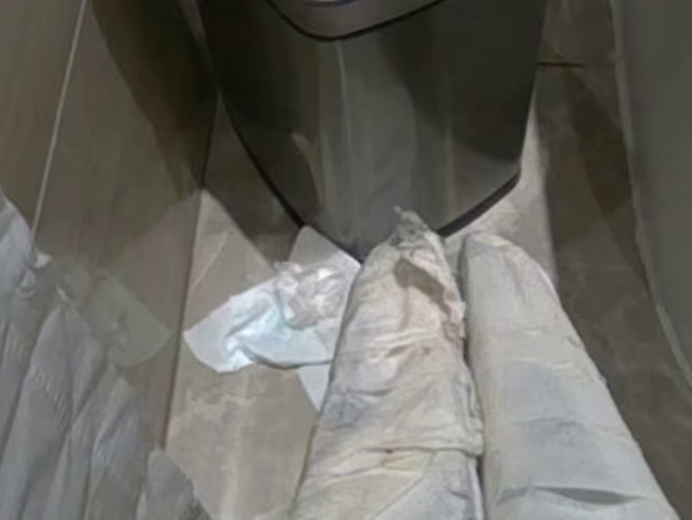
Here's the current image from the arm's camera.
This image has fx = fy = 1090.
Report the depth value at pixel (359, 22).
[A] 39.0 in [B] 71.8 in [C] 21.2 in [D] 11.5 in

C

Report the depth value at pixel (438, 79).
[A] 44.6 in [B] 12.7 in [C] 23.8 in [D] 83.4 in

C

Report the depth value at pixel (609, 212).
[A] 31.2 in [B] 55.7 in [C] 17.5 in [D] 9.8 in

A

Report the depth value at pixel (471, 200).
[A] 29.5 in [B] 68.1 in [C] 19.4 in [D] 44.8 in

A

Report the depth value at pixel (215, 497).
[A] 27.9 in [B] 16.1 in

A

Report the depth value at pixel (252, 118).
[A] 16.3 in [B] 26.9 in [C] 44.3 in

B

